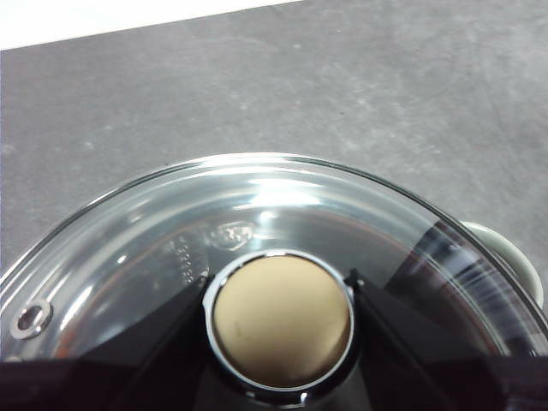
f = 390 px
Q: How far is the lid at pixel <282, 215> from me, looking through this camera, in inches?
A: 7.7
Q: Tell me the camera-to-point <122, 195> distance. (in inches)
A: 7.6
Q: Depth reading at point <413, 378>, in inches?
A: 3.4
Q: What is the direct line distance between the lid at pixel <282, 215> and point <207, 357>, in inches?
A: 3.9
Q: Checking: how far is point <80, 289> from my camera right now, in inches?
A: 6.7
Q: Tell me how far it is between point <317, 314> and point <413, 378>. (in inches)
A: 1.2
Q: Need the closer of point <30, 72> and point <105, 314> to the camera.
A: point <105, 314>
